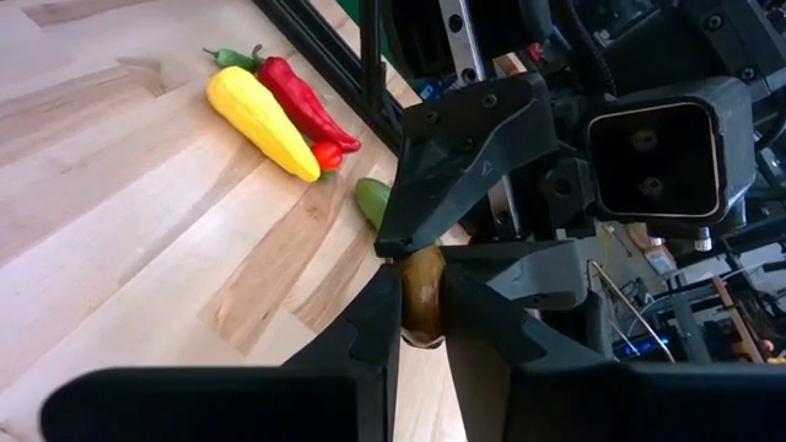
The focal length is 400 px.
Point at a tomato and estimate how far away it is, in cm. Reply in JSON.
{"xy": [326, 149], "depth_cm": 39.2}
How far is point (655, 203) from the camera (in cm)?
15.3
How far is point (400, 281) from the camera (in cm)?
9.5
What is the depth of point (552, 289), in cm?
15.0
